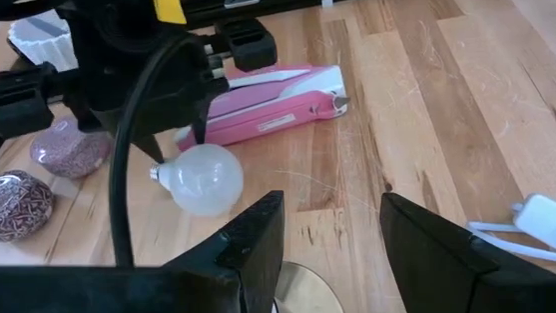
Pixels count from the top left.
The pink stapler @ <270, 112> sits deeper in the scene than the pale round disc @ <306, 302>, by 73 mm.
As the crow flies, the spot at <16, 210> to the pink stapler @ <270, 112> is 236 mm.
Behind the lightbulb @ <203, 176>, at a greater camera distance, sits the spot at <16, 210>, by 40 mm.
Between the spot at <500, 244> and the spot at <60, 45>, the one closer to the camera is the spot at <500, 244>.
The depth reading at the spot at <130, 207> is 308 mm.
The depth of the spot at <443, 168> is 255 mm.
